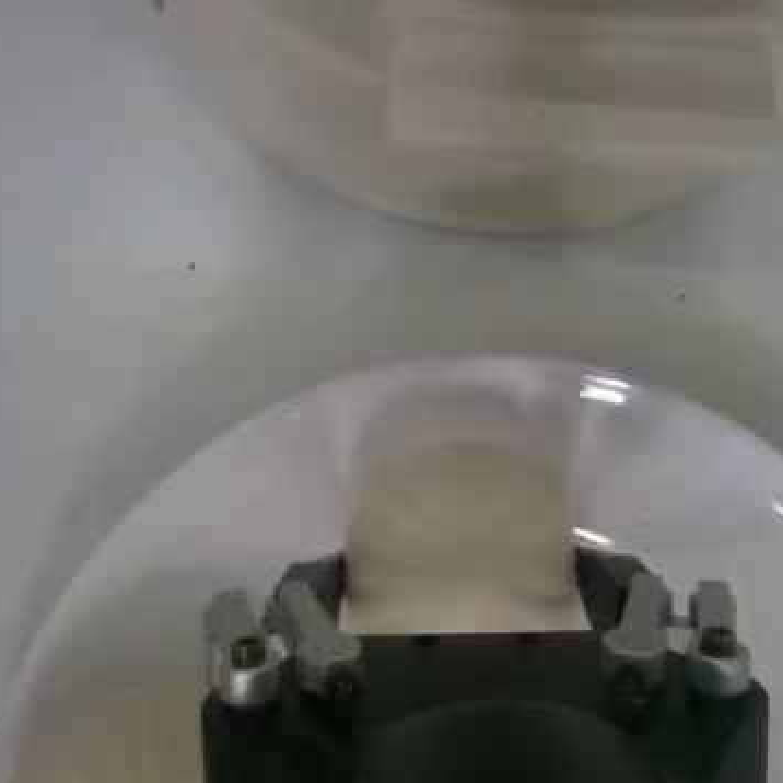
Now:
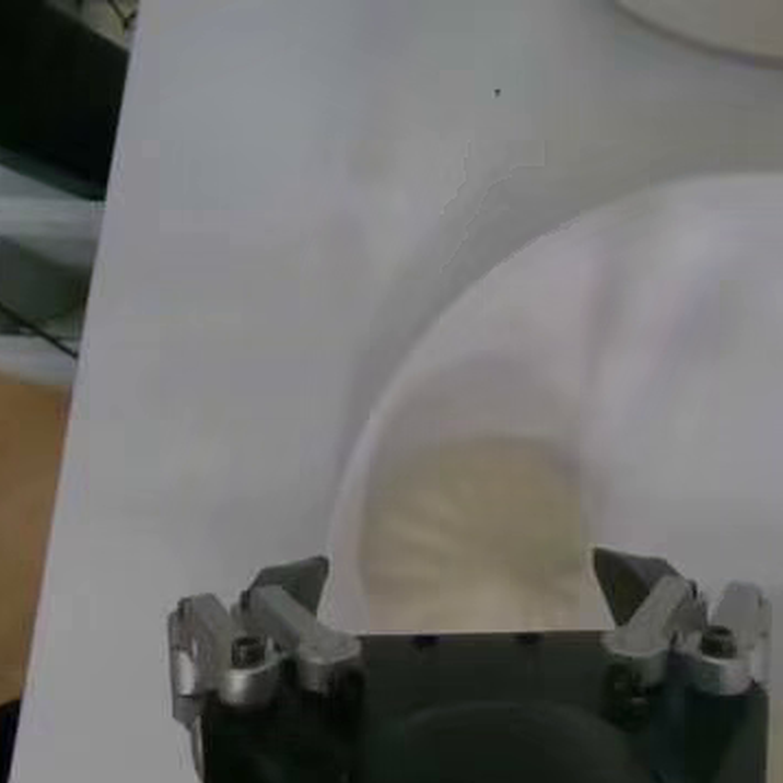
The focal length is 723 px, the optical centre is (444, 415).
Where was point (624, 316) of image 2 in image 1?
[323, 511]
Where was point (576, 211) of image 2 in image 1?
[279, 391]
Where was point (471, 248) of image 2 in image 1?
[165, 437]
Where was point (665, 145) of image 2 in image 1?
[370, 317]
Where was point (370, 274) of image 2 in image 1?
[49, 473]
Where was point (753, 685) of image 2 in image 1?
on the gripper
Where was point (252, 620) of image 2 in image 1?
on the gripper
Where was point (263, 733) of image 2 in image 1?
on the gripper
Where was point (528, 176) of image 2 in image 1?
[226, 355]
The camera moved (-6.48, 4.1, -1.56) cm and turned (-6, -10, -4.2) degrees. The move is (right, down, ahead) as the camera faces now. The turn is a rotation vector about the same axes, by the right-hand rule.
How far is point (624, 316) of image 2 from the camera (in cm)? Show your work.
Match in image 1: (323, 511)
Lens distortion: small
With the camera's turn undone = (323, 511) rotated by (6, 10, 4.2) degrees = (447, 429)
Shift in x = 447 - 624 = -177 px
Pixels from centre = 447 - 444 = 3 px
Depth = (focal length * move right - pixels from centre * move ahead) / shift = (723 * (-6.48) - 3 * (-1.56)) / (-177) = (-4685.04 - (-4.68)) / (-177) = -4680.36 / (-177) = 26.4 cm
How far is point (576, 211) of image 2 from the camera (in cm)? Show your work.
Match in image 1: (279, 391)
Lens distortion: small
With the camera's turn undone = (279, 391) rotated by (6, 10, 4.2) degrees = (412, 309)
Shift in x = 412 - 576 = -164 px
Pixels from centre = 412 - 444 = -32 px
Depth = (focal length * move right - pixels from centre * move ahead) / shift = (723 * (-6.48) - (-32) * (-1.56)) / (-164) = (-4685.04 - 49.92) / (-164) = -4734.96 / (-164) = 28.9 cm
